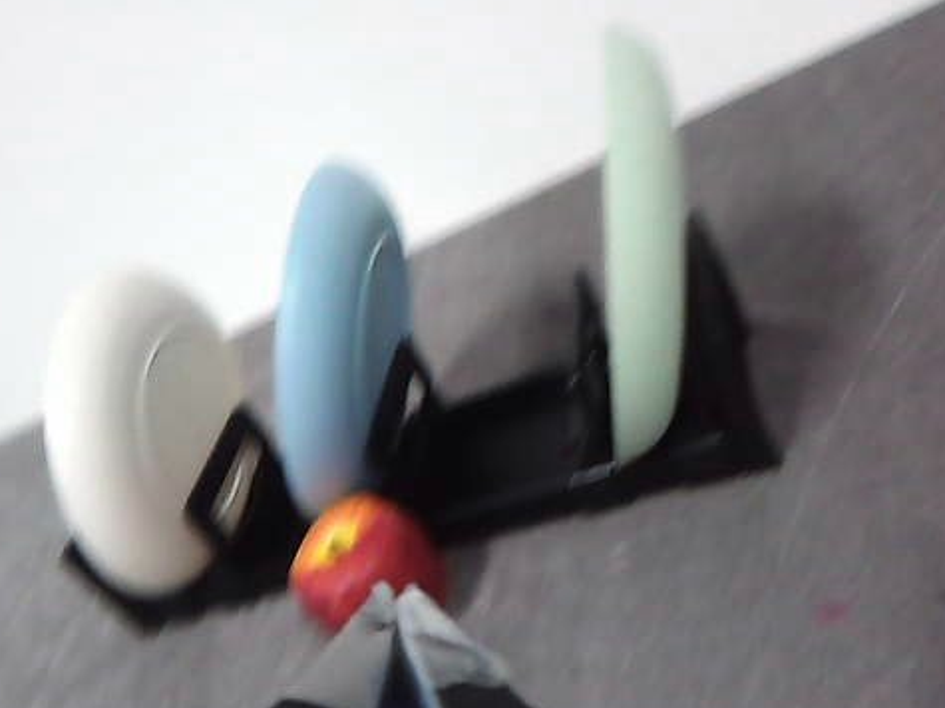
how far till the fingertips are even with the apple
Options: 0.11m | 0.16m | 0.25m | 0.37m
Answer: 0.25m
Left or right: where is the apple relative to the jaws?
Options: left | right
Answer: left
